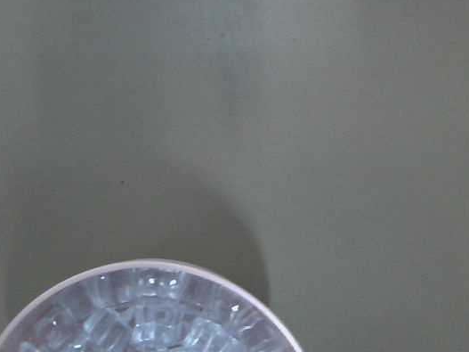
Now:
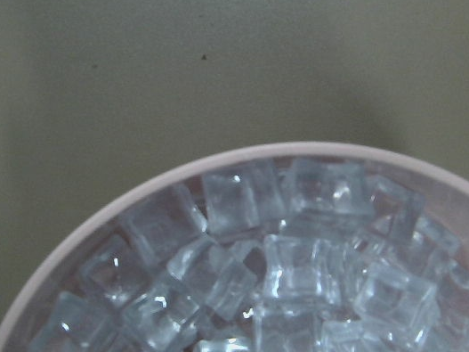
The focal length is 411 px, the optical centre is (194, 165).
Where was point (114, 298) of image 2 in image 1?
[53, 344]
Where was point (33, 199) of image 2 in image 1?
[15, 277]
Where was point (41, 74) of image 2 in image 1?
[21, 197]
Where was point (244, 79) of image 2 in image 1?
[151, 198]
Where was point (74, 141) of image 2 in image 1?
[42, 239]
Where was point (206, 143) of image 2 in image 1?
[128, 239]
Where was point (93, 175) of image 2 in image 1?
[54, 261]
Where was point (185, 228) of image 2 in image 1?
[91, 304]
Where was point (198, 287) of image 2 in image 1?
[103, 337]
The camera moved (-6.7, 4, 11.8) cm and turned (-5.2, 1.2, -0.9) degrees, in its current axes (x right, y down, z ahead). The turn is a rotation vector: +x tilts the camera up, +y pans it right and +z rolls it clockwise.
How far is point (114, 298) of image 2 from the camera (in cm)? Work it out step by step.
Same point in image 1: (53, 344)
Lens distortion: small
With the camera's turn undone = (53, 344) rotated by (5.2, -1.2, 0.9) degrees = (46, 300)
Disparity in x = 46 - 114 = -68 px
Pixels from centre = 46 - 194 = -148 px
Depth = (focal length × move right - pixels from centre × move ahead) / disparity = (411 × (-6.7) - (-148) × 11.8) / (-68) = (-2753.7 - (-1746.4)) / (-68) = -1007.3 / (-68) = 14.8 cm
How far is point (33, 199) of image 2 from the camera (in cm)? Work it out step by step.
Same point in image 1: (15, 277)
Lens distortion: small
With the camera's turn undone = (15, 277) rotated by (5.2, -1.2, 0.9) degrees = (7, 236)
Disparity in y = 236 - 199 = 37 px
Pixels from centre = 236 - 165 = 71 px
Depth = (focal length × move down - pixels from centre × move ahead) / disparity = (411 × 4 - 71 × 11.8) / 37 = (1644 - 837.8) / 37 = 806.2 / 37 = 21.8 cm
